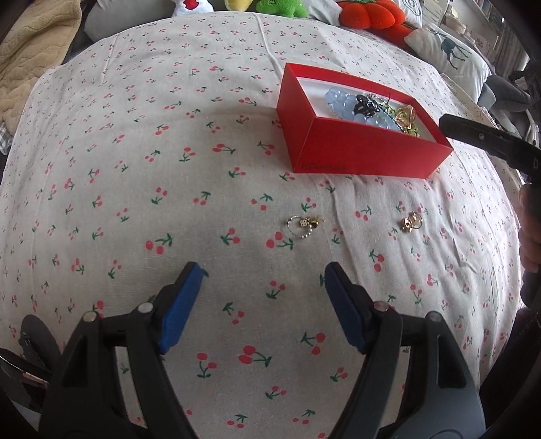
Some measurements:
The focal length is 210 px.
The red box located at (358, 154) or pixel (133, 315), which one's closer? pixel (133, 315)
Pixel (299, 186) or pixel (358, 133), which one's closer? pixel (358, 133)
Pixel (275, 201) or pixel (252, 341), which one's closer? pixel (252, 341)
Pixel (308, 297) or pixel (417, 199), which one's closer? pixel (308, 297)
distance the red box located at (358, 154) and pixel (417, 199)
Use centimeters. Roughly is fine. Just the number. 9
